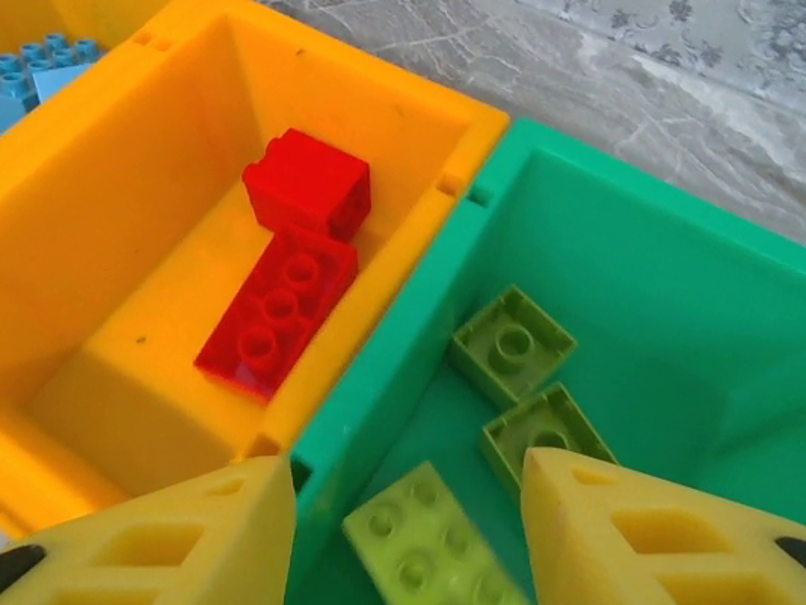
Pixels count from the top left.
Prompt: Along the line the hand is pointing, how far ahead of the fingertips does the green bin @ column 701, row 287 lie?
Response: 0.09 m

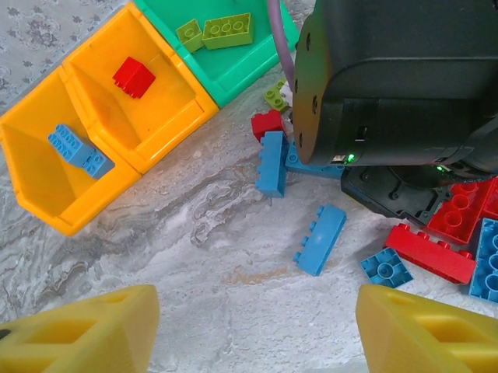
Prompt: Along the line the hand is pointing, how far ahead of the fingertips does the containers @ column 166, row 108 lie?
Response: 0.34 m

